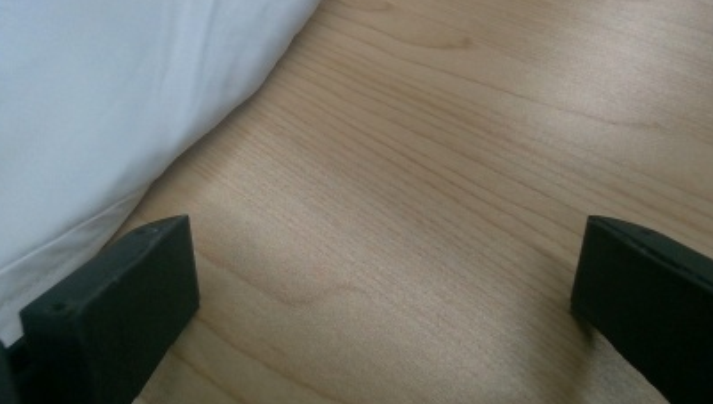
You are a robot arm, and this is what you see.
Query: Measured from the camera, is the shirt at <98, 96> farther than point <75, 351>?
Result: yes
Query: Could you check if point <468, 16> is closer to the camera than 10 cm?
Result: no
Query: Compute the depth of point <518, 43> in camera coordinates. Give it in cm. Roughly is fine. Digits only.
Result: 14
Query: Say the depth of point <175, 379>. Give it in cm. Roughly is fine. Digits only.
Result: 9
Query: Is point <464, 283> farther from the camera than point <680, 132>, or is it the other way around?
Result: point <680, 132>
